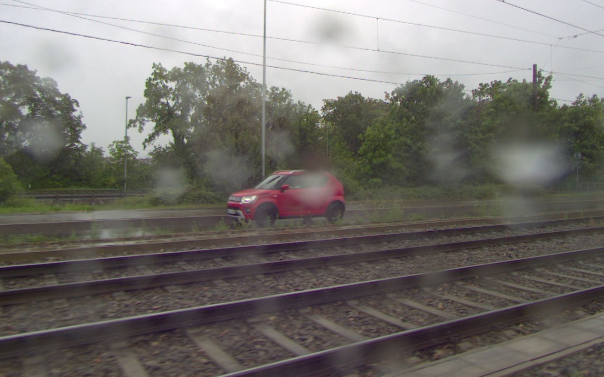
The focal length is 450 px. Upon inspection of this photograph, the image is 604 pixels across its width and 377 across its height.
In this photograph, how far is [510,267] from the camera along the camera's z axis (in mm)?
7479

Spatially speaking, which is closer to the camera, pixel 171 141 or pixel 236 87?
pixel 236 87

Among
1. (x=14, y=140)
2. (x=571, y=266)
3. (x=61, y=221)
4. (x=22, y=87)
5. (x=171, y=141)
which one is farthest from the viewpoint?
(x=171, y=141)

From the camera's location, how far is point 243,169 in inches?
713

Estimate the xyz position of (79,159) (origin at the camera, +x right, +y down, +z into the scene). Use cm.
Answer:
(-1768, -219, 3442)

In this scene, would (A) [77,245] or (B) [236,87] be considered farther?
(B) [236,87]

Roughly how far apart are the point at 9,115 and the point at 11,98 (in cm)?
587

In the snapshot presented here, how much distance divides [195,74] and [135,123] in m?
8.19

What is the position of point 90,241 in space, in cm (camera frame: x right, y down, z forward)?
(-410, 98, 847)

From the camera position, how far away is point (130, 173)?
127 ft

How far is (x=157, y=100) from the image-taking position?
152 feet

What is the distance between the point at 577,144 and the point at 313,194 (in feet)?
121

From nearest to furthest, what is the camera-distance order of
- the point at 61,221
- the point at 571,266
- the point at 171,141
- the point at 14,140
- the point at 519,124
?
the point at 571,266 → the point at 61,221 → the point at 14,140 → the point at 519,124 → the point at 171,141

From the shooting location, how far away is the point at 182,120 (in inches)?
1622

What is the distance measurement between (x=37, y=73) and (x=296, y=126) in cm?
3074

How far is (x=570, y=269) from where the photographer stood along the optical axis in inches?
288

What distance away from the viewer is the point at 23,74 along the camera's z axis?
3248 cm

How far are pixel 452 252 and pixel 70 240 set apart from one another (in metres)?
7.16

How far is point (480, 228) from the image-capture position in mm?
12309

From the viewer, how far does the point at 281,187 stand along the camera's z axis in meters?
13.0

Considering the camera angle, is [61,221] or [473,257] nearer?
[473,257]

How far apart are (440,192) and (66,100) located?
2708 cm

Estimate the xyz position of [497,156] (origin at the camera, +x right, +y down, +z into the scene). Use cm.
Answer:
(1620, -258, 3888)
